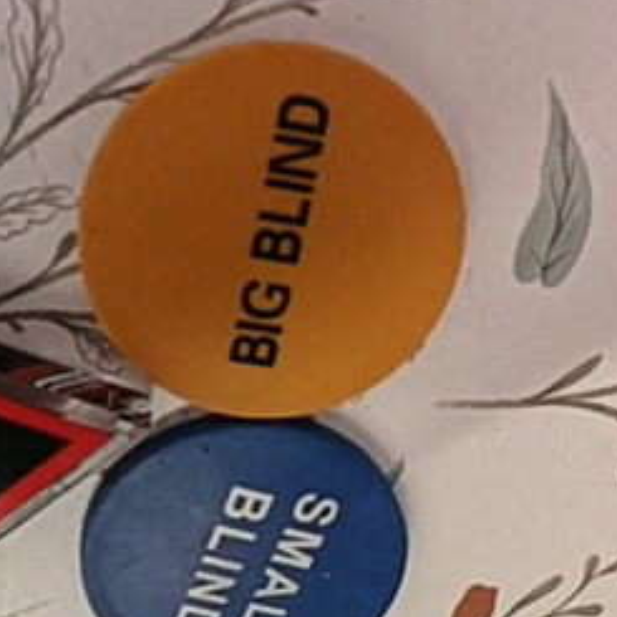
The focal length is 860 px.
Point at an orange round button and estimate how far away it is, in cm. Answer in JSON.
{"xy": [275, 195], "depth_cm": 10.2}
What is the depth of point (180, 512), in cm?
11.8
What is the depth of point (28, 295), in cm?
10.9
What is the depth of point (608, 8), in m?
0.097
